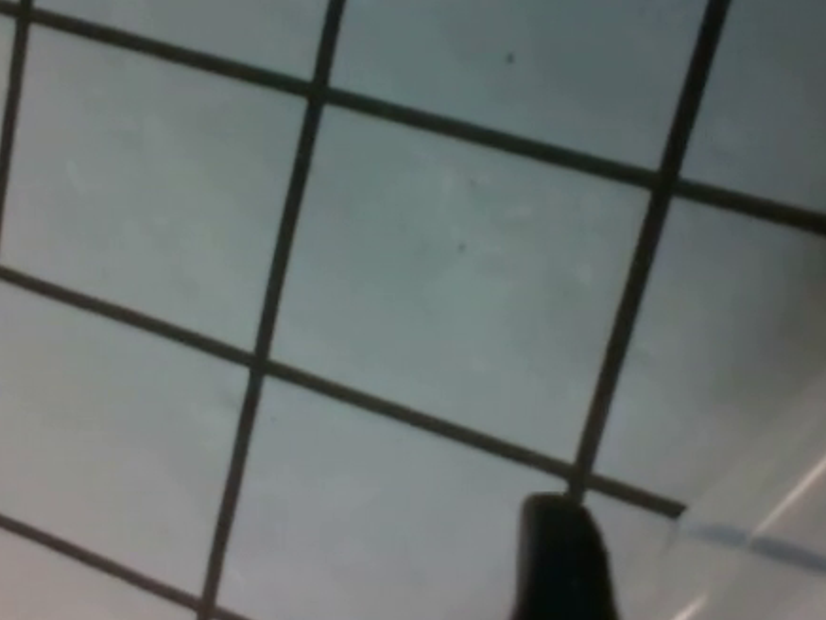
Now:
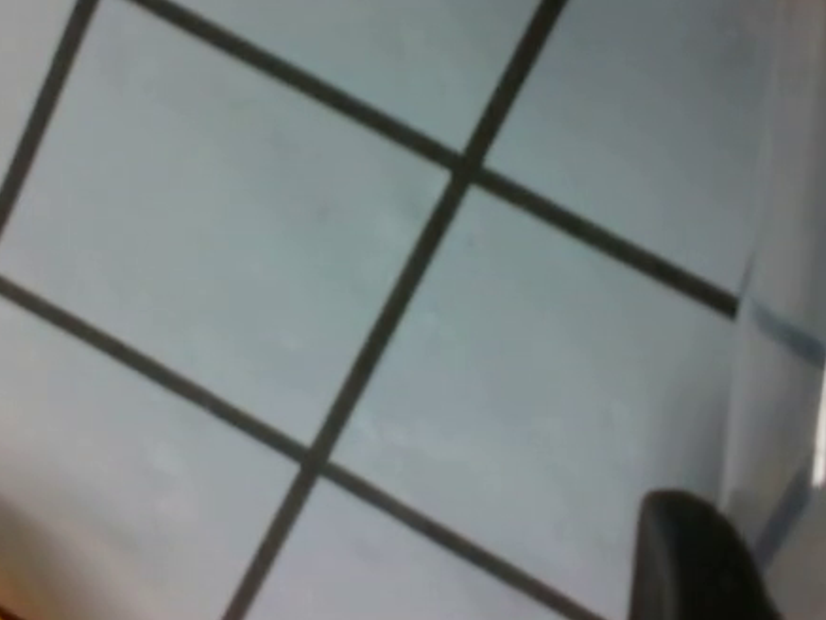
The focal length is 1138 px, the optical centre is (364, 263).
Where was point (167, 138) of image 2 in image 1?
[54, 379]
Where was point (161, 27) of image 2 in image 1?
[34, 300]
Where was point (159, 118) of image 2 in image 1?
[46, 365]
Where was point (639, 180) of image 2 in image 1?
[380, 351]
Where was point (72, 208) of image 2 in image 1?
[3, 443]
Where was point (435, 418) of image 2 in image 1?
[282, 561]
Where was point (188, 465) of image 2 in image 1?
out of view
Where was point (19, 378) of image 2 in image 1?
out of view
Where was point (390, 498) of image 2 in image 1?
out of view
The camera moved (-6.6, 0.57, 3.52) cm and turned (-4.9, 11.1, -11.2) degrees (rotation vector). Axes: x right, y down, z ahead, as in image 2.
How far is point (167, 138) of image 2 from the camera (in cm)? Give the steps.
In image 1: (54, 379)
Lens distortion: small
With the camera's turn undone = (54, 379) rotated by (4.9, -11.1, 11.2) degrees = (-205, 197)
Shift in x = -205 - 167 = -372 px
Pixels from centre = -205 - 364 = -569 px
Depth = (focal length * move right - pixels from centre * move ahead) / shift = (1138 * (-6.6) - (-569) * 3.52) / (-372) = (-7510.8 - (-2002.88)) / (-372) = -5507.92 / (-372) = 14.8 cm
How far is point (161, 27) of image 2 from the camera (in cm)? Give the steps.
In image 1: (34, 300)
Lens distortion: small
With the camera's turn undone = (34, 300) rotated by (4.9, -11.1, 11.2) degrees = (-214, 109)
Shift in x = -214 - 161 = -375 px
Pixels from centre = -214 - 364 = -578 px
Depth = (focal length * move right - pixels from centre * move ahead) / shift = (1138 * (-6.6) - (-578) * 3.52) / (-375) = (-7510.8 - (-2034.56)) / (-375) = -5476.24 / (-375) = 14.6 cm
